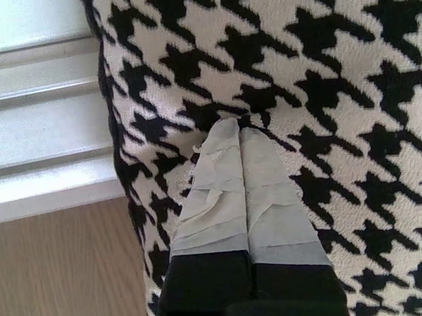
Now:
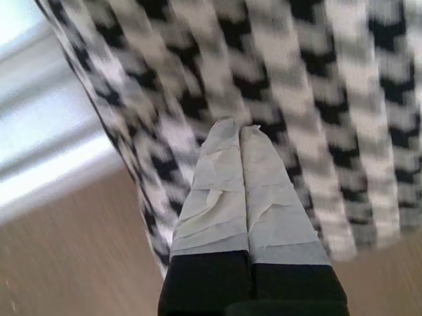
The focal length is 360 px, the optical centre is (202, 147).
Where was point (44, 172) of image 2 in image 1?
[5, 191]
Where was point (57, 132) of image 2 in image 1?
[36, 151]
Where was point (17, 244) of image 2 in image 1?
out of view
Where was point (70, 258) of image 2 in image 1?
out of view
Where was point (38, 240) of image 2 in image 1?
out of view
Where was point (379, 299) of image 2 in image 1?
out of view
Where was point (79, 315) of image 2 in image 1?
out of view
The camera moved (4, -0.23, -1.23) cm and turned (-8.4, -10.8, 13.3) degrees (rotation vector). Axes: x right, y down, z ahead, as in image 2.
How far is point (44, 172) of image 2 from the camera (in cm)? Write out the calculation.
In image 1: (5, 191)
Lens distortion: small
Corrected for the turn = (5, 191) rotated by (8.4, 10.8, -13.3) degrees = (95, 170)
Disparity in x = 95 - 44 = 51 px
Pixels from centre = 95 - 202 = -107 px
Depth = (focal length * move right - pixels from centre * move ahead) / disparity = (360 * 4 - (-107) * (-1.23)) / 51 = (1440 - 131.61) / 51 = 1308.39 / 51 = 25.7 cm
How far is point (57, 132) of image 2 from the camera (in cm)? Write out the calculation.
In image 1: (36, 151)
Lens distortion: small
Corrected for the turn = (36, 151) rotated by (8.4, 10.8, -13.3) degrees = (111, 128)
Disparity in x = 111 - 57 = 54 px
Pixels from centre = 111 - 202 = -91 px
Depth = (focal length * move right - pixels from centre * move ahead) / disparity = (360 * 4 - (-91) * (-1.23)) / 54 = (1440 - 111.93) / 54 = 1328.07 / 54 = 24.6 cm
